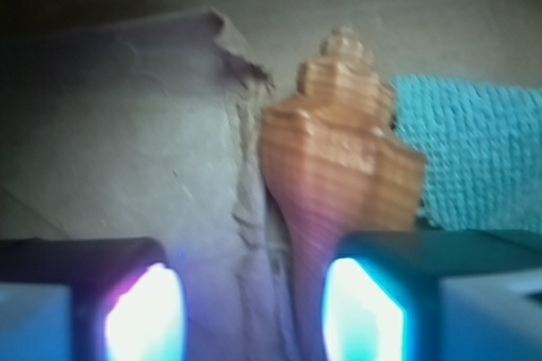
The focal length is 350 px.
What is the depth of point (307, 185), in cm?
6.8
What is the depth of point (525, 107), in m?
0.066
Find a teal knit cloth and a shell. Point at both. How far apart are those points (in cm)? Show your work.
Teal knit cloth: pixel (508, 149), depth ≈ 6.7 cm
Shell: pixel (341, 176), depth ≈ 6.7 cm
Gap in the image plane ≈ 3.5 cm
Depth gap = 6.7 - 6.7 = 0.0 cm
Total distance = √(gap in the image plane² + depth gap²) = √(3.5² + 0.0²) = 3.5 cm
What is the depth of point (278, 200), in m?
0.073
